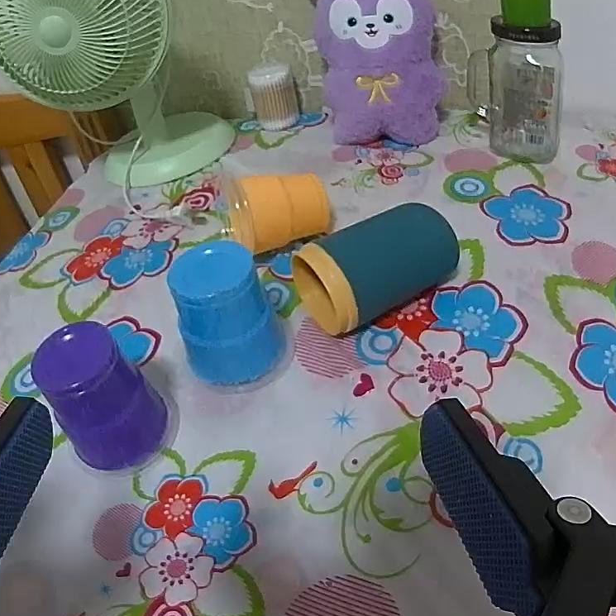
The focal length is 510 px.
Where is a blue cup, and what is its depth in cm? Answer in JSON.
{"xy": [227, 317], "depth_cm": 29.4}
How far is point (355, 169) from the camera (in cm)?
51.6
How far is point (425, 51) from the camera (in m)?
0.483
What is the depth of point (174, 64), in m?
0.672
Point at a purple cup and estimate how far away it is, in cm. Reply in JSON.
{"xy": [97, 395], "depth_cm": 26.3}
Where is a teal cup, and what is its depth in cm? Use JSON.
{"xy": [374, 265], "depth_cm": 31.9}
